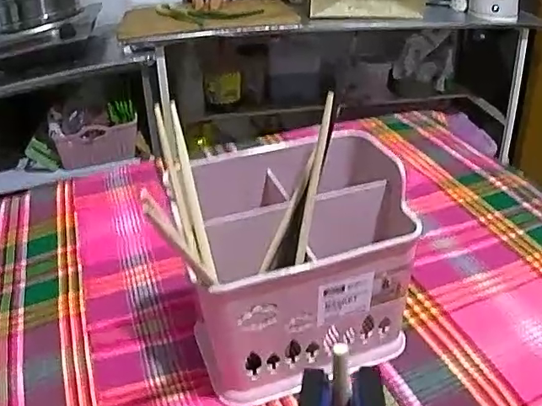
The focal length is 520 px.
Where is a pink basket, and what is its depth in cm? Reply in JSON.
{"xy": [271, 326], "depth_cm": 31.7}
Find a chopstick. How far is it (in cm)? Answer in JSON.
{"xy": [164, 227], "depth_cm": 23.5}
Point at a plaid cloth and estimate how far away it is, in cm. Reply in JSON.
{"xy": [29, 379], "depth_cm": 34.6}
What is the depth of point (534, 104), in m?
1.57
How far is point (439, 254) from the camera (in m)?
0.48
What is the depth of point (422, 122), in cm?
74.0
